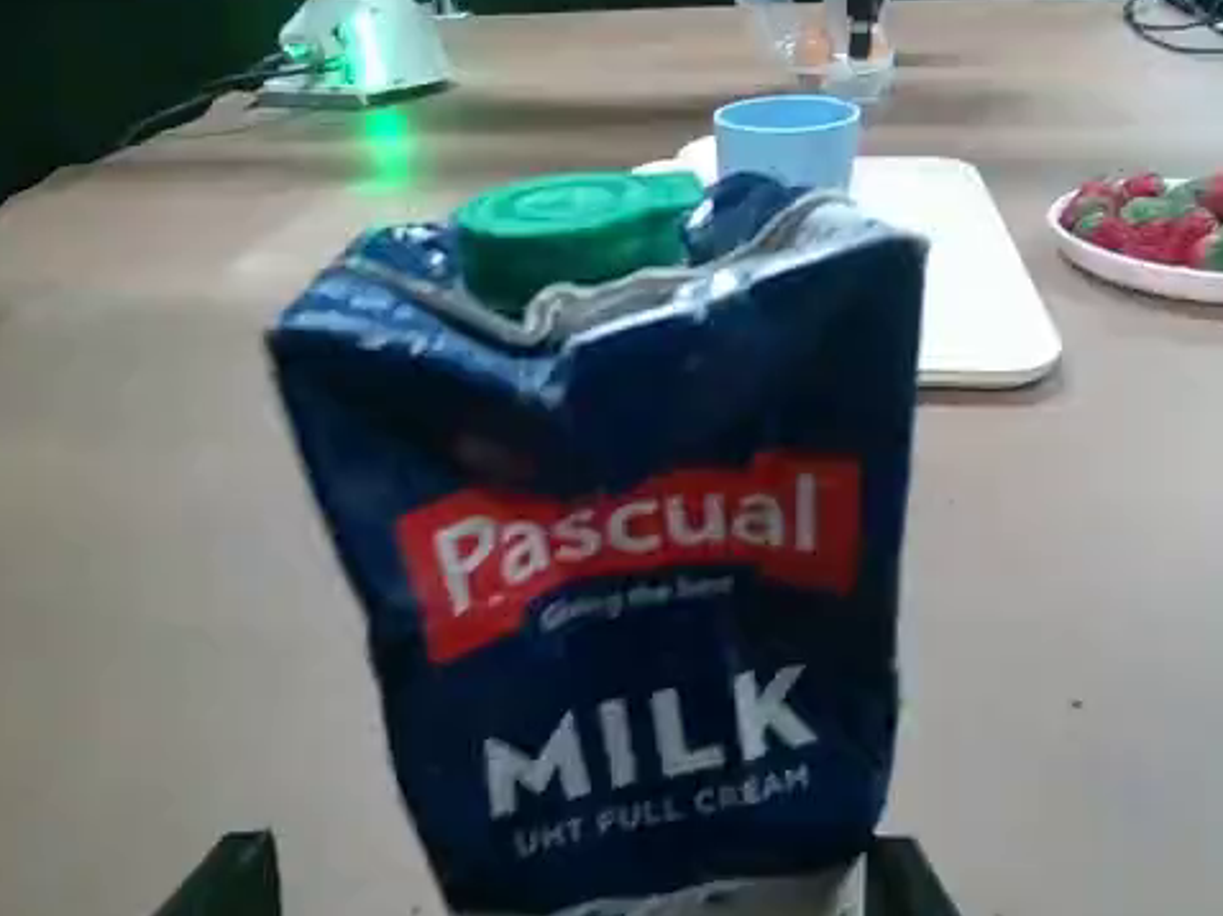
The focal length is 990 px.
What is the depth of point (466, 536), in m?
0.11
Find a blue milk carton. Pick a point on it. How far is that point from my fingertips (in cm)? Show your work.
Where the fingertips would meet: pixel (581, 845), depth ≈ 15.6 cm
Blue milk carton: pixel (635, 625), depth ≈ 11.5 cm
Forward = object depth − fingertip depth = 11.5 − 15.6 = -4.1 cm
Right of the fingertips ≈ 0.9 cm
Down from the fingertips ≈ -4.0 cm
Straight-line distance = √(forward² + right² + down²) = √((-4.1)² + 0.9² + (-4.0)²) = 5.8 cm
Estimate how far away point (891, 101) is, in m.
1.01
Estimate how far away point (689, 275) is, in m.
0.10
